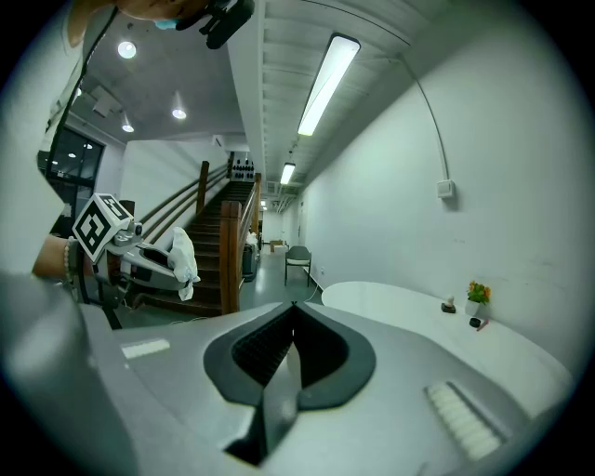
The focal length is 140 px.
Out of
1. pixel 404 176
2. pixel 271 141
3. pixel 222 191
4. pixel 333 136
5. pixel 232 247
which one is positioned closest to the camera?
pixel 404 176

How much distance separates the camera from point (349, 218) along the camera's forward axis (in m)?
1.51

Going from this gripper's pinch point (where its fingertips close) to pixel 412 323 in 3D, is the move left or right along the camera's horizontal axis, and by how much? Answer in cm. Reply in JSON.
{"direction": "right", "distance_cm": 44.4}

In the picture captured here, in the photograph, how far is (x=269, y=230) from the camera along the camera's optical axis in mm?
4698

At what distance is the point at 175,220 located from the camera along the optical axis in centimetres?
196.1

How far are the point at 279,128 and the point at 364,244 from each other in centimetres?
194.5

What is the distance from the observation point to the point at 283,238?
4821 mm

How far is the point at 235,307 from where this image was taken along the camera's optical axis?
120.8 centimetres

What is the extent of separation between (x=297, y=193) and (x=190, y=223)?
9.496 ft

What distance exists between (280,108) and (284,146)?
0.84 metres

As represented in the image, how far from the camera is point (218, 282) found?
5.226 feet

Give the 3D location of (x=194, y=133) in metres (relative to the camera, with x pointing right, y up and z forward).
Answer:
(-3.683, 3.666, 3.746)

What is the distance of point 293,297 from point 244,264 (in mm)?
1015

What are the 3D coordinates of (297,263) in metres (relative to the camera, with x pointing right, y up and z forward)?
(0.015, -0.491, 2.391)

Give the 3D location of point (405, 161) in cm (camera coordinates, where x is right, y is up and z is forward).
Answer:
(75.5, 51.3, 77.0)

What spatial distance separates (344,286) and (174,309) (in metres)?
1.84

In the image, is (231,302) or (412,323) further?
(231,302)

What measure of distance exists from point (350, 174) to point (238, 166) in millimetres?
5478

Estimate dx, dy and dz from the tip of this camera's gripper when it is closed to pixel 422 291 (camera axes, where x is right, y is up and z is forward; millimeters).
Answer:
(745, -279, 527)

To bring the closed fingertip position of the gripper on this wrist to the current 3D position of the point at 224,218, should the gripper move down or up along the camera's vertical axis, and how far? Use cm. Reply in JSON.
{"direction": "up", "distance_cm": 20.2}

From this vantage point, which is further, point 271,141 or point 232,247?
point 271,141

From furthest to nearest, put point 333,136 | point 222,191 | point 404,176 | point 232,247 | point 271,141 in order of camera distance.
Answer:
point 222,191
point 271,141
point 333,136
point 232,247
point 404,176

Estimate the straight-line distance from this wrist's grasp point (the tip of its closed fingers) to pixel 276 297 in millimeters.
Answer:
2065

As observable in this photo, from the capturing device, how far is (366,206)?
1223 millimetres

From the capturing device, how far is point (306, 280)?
8.782ft

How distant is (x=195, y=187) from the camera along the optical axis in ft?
8.39

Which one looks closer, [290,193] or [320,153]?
[320,153]
